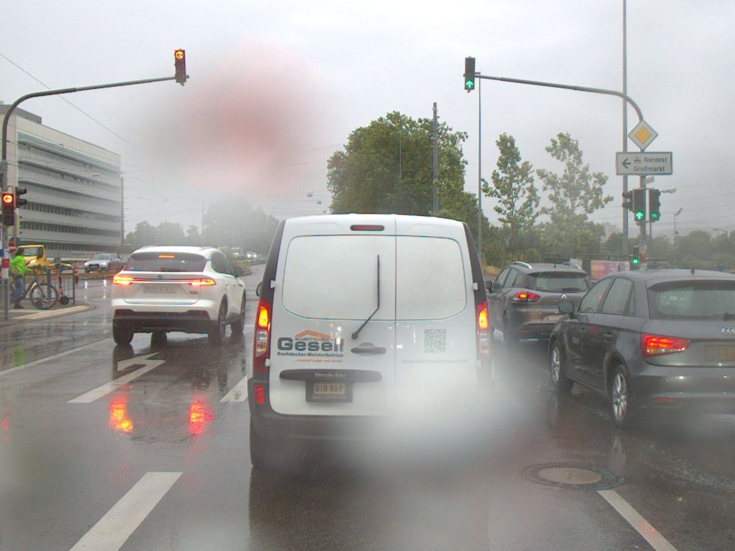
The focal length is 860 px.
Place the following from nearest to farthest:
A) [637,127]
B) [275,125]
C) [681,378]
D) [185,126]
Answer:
[275,125] < [681,378] < [185,126] < [637,127]

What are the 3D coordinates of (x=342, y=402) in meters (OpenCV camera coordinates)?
(-0.17, 0.81, 5.72)

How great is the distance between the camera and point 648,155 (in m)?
22.9

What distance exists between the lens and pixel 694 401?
23.4ft

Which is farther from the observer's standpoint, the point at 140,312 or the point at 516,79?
the point at 516,79

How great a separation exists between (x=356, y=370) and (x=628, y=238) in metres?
25.4

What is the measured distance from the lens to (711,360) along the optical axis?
23.6 feet

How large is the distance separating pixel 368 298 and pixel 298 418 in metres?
0.89

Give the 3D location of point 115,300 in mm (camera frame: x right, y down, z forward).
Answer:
(-4156, 388, 14336)

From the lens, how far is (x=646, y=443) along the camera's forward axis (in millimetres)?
7199

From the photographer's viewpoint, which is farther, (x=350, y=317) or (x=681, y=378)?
(x=681, y=378)

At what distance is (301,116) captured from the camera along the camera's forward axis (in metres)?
5.80

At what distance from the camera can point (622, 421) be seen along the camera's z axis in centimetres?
751

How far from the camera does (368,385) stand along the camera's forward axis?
5.72 m

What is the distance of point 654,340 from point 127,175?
9.61 meters

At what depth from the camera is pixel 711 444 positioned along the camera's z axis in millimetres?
7134

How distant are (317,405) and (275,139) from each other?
172cm

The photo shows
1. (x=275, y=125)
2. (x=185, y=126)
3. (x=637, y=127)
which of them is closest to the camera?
(x=275, y=125)

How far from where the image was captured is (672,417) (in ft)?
24.3

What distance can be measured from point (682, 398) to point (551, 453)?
2.00 meters

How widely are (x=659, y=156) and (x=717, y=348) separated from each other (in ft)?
55.1

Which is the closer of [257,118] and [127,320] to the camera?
[257,118]

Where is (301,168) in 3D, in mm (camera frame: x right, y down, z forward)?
(-447, -687, 5770)
